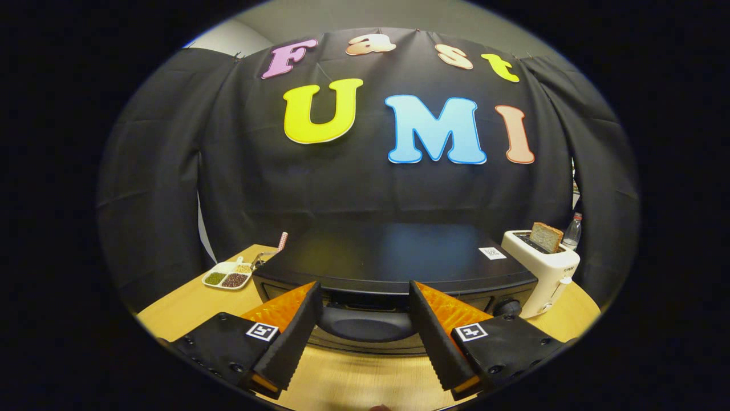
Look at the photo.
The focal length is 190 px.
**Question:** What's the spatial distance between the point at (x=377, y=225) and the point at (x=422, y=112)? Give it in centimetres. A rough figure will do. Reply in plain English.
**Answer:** Around 52 cm.

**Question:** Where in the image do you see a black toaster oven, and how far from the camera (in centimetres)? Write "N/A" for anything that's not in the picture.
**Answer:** (x=393, y=268), 19 cm

